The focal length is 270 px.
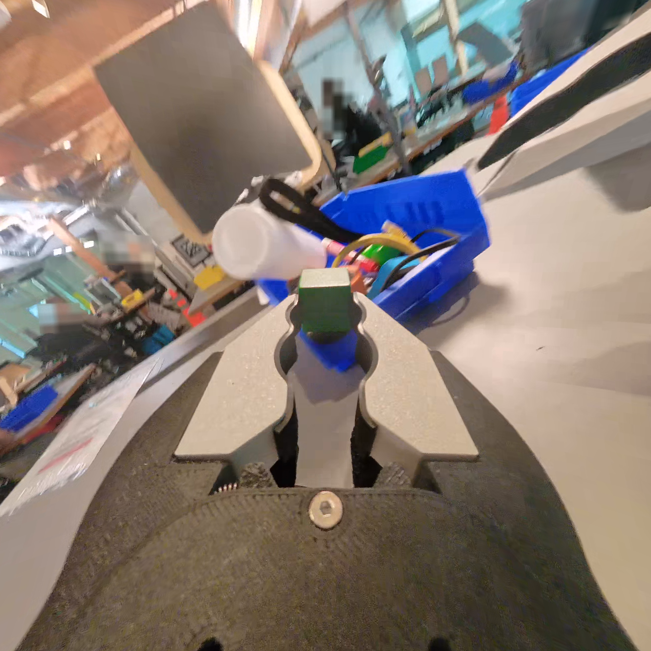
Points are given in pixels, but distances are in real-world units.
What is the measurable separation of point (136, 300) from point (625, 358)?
4892 mm

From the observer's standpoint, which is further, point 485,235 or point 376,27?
point 376,27

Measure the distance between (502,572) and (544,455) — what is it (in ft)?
0.453

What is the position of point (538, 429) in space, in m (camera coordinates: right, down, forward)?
(0.121, 0.059, 0.155)

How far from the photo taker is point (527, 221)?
31.4 cm

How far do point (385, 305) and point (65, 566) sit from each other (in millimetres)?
230

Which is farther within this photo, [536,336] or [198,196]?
[198,196]

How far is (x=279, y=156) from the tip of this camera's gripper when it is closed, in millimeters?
540

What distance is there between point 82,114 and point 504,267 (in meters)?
6.067

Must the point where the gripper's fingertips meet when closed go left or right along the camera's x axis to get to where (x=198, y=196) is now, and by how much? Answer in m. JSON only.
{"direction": "left", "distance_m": 0.263}

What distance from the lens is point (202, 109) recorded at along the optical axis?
0.546m

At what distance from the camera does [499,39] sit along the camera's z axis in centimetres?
213.0

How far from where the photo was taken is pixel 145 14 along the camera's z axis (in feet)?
9.990

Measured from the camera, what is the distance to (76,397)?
2098 mm

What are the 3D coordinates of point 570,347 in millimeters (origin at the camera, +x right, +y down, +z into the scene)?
(162, 14, 181)

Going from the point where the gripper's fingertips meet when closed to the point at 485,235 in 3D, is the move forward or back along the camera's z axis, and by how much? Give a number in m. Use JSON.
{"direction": "forward", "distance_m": 0.105}

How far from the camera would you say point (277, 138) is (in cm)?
55.9

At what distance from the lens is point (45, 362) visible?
12.850 ft

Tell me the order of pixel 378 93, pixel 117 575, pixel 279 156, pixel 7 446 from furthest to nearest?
pixel 7 446, pixel 378 93, pixel 279 156, pixel 117 575

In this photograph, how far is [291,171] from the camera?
573 mm

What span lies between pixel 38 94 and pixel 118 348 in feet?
9.903

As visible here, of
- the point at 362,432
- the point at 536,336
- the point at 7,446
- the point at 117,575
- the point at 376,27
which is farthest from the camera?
the point at 376,27

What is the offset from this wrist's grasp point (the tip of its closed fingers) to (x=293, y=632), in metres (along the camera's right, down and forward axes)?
(-0.005, 0.058, -0.115)

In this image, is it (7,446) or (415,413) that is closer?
(415,413)

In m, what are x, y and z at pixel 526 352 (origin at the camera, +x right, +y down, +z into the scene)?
(0.142, 0.019, 0.193)

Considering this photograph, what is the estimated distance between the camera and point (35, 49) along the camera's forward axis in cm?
293.2

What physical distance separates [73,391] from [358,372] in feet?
8.389
